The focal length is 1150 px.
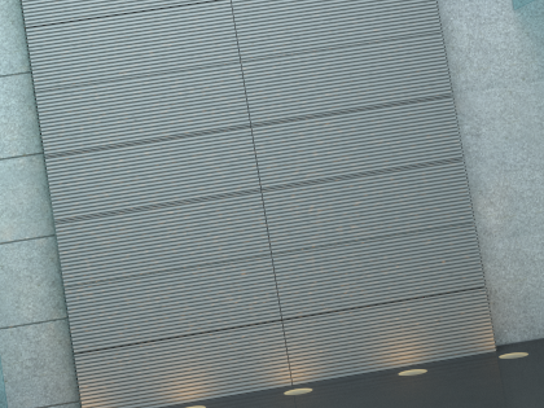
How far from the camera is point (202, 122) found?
5.45m

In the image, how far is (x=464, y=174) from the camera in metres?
5.63

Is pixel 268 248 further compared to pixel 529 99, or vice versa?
pixel 529 99

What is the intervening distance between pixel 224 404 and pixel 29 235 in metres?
1.24

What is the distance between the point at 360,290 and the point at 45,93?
176 cm

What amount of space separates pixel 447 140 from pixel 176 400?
5.88 ft

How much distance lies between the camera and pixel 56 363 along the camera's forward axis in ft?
18.1

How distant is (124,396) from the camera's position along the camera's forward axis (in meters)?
5.38

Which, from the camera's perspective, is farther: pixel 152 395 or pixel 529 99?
pixel 529 99

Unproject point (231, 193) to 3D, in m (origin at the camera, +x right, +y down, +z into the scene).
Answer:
(-0.20, -0.05, 5.47)

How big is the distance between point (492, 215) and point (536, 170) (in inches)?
12.6

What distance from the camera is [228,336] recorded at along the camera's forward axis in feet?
17.9

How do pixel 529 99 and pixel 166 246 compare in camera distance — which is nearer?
pixel 166 246

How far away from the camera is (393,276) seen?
5.57 metres

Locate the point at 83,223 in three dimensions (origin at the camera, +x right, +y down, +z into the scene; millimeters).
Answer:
(-887, 92, 5364)

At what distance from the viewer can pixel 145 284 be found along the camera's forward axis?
5.39 m

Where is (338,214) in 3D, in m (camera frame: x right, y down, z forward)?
(0.31, 0.05, 5.53)

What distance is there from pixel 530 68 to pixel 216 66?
161 centimetres

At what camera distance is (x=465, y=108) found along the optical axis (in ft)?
19.1

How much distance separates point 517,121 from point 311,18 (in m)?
1.18

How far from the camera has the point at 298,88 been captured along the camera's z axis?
5.53 meters
